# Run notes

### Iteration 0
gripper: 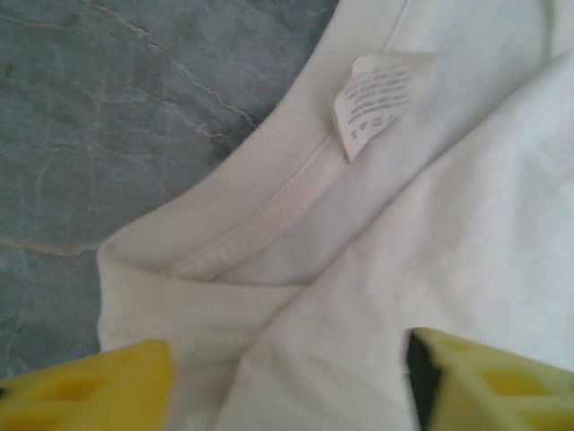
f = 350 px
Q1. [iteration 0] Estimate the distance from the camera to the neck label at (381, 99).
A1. Approximately 113 millimetres.

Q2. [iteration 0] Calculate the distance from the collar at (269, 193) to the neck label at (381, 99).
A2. Approximately 47 millimetres.


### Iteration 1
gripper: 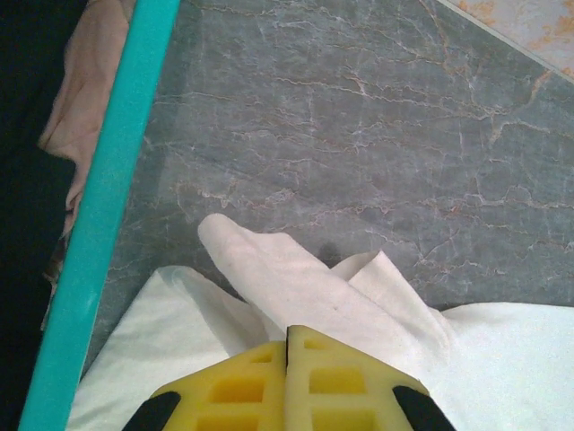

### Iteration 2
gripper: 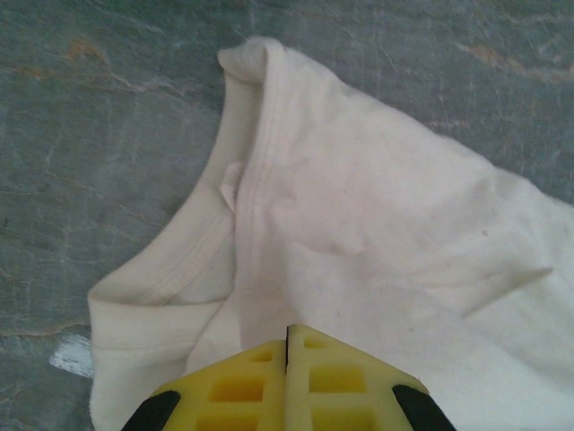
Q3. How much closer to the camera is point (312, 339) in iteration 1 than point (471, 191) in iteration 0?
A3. 43 millimetres.

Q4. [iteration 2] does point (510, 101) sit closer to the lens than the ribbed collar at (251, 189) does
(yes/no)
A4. No.

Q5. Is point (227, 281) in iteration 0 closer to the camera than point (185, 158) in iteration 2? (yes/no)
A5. Yes.

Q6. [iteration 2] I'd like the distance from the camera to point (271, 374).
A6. Approximately 71 millimetres.

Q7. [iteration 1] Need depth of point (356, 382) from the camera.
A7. Approximately 69 millimetres.

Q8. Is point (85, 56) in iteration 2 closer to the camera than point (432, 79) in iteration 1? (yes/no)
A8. Yes.

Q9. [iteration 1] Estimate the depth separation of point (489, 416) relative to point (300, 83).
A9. Approximately 48 millimetres.

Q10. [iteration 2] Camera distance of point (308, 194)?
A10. Approximately 197 millimetres.

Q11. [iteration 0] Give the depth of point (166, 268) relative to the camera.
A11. Approximately 120 millimetres.

